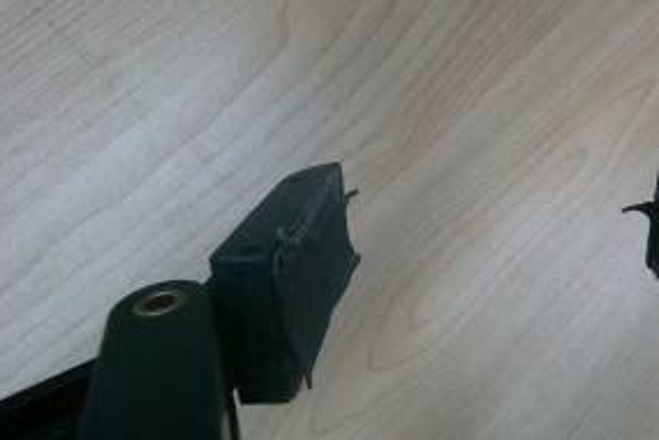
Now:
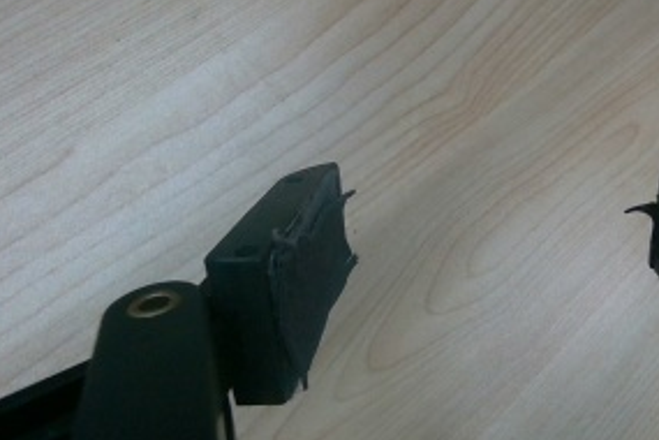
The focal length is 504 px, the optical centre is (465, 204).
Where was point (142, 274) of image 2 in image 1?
[76, 358]
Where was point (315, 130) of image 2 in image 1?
[243, 192]
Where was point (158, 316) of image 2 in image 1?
on the gripper
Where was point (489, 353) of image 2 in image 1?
[436, 405]
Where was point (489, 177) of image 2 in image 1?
[427, 222]
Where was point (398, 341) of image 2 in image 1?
[342, 402]
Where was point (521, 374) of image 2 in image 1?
[471, 424]
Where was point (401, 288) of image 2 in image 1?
[341, 347]
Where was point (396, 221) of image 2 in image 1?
hidden
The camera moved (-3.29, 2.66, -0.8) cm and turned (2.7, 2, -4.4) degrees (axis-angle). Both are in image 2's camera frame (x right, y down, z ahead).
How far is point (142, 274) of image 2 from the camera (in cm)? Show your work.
In image 1: (76, 358)
Lens distortion: small
Corrected for the turn = (76, 358) rotated by (-2.7, -2, 4.4) degrees = (29, 357)
Disparity in x = 29 − 142 = -113 px
Pixels from centre = 29 − 465 = -436 px
Depth = (focal length × move right − pixels from centre × move ahead) / disparity = (504 × (-3.29) − (-436) × (-0.8)) / (-113) = (-1658.16 − 348.8) / (-113) = -2006.96 / (-113) = 17.8 cm
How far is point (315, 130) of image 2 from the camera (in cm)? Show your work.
In image 1: (243, 192)
Lens distortion: small
Corrected for the turn = (243, 192) rotated by (-2.7, -2, 4.4) degrees = (223, 198)
Disparity in x = 223 − 315 = -92 px
Pixels from centre = 223 − 465 = -242 px
Depth = (focal length × move right − pixels from centre × move ahead) / disparity = (504 × (-3.29) − (-242) × (-0.8)) / (-92) = (-1658.16 − 193.6) / (-92) = -1851.76 / (-92) = 20.1 cm
